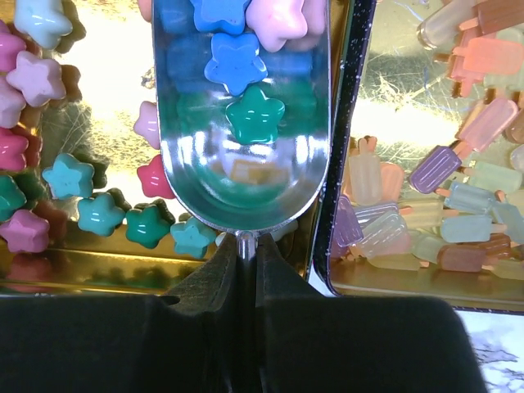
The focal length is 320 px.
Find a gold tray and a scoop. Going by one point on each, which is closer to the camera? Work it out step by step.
Gold tray: at (110, 47), depth ≈ 15.7 cm
Scoop: at (246, 175), depth ≈ 11.9 cm
Compare the depths: 11.9 < 15.7
Closer: scoop
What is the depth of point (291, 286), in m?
0.09
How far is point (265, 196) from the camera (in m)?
0.12
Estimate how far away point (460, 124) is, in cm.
16.9
